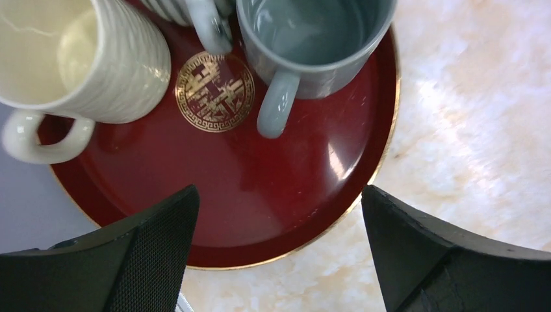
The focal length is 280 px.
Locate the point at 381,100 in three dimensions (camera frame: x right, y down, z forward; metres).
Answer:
(0.085, -0.047, 0.235)

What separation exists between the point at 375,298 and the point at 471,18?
0.262 metres

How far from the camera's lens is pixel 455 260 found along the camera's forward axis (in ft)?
0.233

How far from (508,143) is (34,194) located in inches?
17.41

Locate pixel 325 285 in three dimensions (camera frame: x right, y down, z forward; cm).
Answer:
(4.3, 12.1, 26.2)

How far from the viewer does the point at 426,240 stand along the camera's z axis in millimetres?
85

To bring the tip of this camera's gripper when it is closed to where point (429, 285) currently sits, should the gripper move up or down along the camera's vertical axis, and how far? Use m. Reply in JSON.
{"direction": "down", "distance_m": 0.019}

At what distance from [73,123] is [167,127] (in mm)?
88

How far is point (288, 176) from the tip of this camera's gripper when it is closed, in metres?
0.100

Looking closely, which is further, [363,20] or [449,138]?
[449,138]

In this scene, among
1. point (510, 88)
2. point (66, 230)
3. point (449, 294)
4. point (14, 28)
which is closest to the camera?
point (449, 294)

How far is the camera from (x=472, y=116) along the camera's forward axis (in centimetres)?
24.3

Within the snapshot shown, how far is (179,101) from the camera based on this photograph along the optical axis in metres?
0.247

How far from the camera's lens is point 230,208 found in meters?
0.254

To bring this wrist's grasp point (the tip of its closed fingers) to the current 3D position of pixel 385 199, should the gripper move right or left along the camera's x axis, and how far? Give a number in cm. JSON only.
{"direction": "right", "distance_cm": 4.5}

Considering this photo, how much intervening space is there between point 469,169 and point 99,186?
335 mm

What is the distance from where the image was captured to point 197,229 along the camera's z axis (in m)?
0.257

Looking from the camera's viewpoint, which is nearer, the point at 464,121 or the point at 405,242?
the point at 405,242

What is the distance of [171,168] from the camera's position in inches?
9.99

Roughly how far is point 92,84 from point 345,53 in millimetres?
185

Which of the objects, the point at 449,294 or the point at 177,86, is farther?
the point at 177,86

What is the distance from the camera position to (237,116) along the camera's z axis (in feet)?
0.809

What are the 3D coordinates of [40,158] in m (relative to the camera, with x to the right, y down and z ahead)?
(-0.171, 0.002, 0.198)

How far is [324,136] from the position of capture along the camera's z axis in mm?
245

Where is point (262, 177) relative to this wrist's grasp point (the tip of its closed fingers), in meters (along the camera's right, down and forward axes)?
(-0.016, 0.000, 0.101)

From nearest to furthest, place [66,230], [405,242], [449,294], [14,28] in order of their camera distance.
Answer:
[449,294], [405,242], [14,28], [66,230]

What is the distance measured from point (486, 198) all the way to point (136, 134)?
32.0 cm
